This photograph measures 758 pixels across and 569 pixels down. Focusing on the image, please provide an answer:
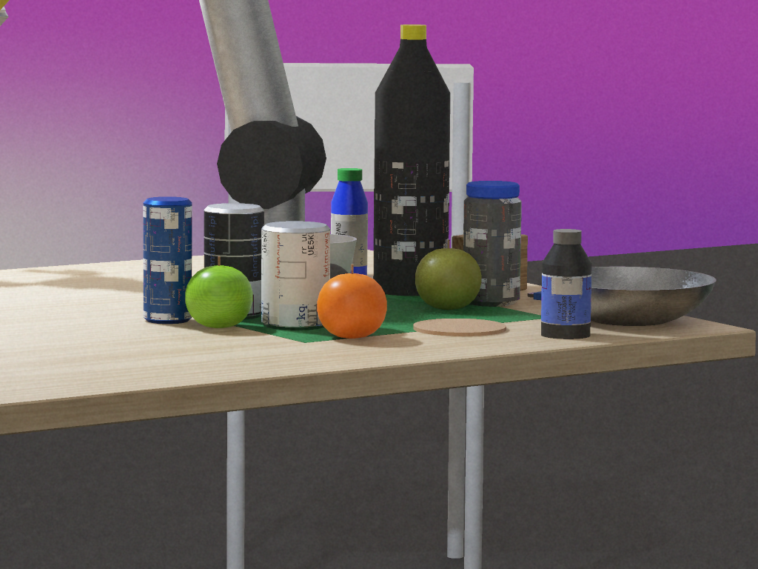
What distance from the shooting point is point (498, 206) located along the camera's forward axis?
11.214 feet

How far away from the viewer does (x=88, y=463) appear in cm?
601.5

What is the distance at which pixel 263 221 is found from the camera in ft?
10.924

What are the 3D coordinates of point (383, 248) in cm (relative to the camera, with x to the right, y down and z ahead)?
(0.5, -4.2, 352.4)

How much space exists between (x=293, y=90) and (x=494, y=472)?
3.810 ft

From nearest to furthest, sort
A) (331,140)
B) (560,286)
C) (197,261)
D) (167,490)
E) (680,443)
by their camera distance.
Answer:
1. (560,286)
2. (197,261)
3. (331,140)
4. (167,490)
5. (680,443)

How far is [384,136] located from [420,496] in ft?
7.544

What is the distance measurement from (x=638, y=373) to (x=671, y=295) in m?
3.894

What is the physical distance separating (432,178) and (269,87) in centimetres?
21.7

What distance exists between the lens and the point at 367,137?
5.134 meters

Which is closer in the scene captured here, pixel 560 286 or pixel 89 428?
pixel 560 286

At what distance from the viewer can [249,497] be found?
5.710 meters

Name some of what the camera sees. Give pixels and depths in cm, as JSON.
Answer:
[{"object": "jar", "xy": [494, 239], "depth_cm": 342.3}, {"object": "bottle", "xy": [410, 164], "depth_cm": 349.6}]

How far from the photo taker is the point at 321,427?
6422 millimetres

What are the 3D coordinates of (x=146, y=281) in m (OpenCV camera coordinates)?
(-0.252, -0.004, 3.290)

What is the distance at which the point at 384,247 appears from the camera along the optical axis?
11.556 ft

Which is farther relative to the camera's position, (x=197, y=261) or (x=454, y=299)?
(x=197, y=261)

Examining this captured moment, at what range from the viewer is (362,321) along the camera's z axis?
317.0 cm
